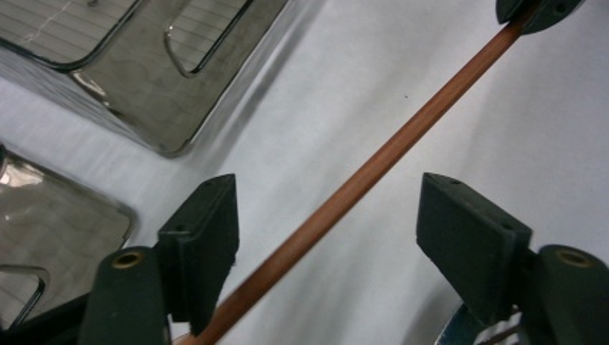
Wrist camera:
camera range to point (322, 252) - 15.0 centimetres
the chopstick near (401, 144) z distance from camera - 9.1 centimetres
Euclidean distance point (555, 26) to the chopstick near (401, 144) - 18.0 centimetres
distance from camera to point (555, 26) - 19.0 centimetres
